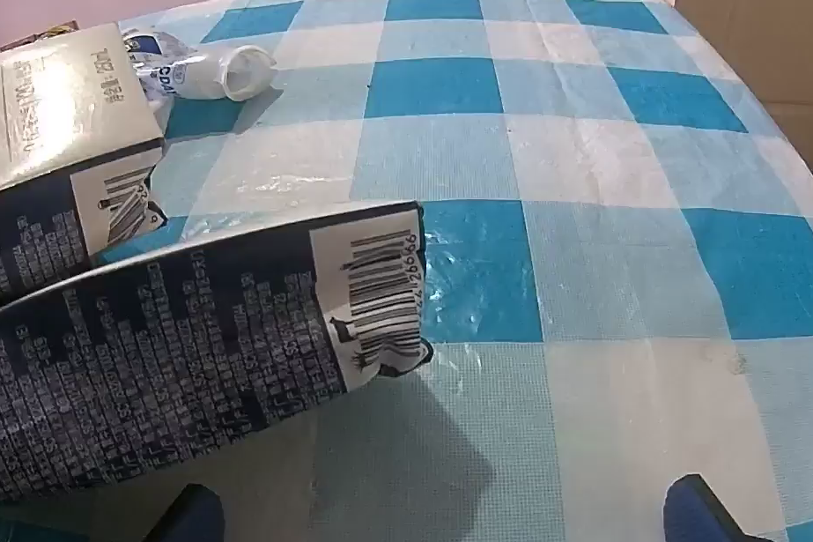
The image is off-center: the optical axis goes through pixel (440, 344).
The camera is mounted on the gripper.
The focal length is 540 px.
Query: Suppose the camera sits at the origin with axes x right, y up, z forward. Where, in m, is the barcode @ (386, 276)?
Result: (-0.011, 0.011, 0.097)
